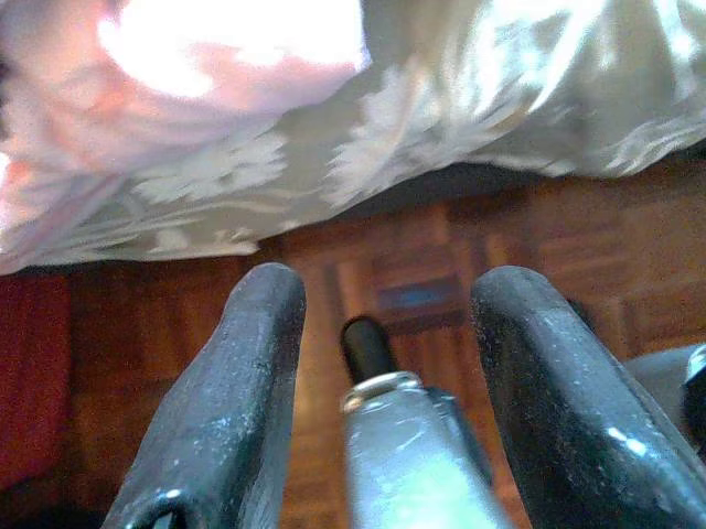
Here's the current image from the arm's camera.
Of the point at [435, 276] and the point at [40, 122], which one is farther from the camera?
[A] the point at [435, 276] [B] the point at [40, 122]
[A] the point at [435, 276]
i need the depth for the point at [63, 27]
[A] 88 millimeters [B] 362 millimeters [C] 179 millimeters
[C] 179 millimeters
Which one's nearer, the point at [444, 236] or the point at [4, 139]?
[A] the point at [4, 139] [B] the point at [444, 236]
[A] the point at [4, 139]
Depth reading at the point at [573, 254]?
[A] 342 millimeters [B] 667 millimeters
[B] 667 millimeters
Work out how far the point at [400, 360] is from the point at [444, 236].
[A] 133 millimeters [B] 201 millimeters
[B] 201 millimeters
How far from the camera would you say the point at [400, 360] is?
[A] 1114 millimeters [B] 258 millimeters [C] 421 millimeters [D] 684 millimeters
[D] 684 millimeters
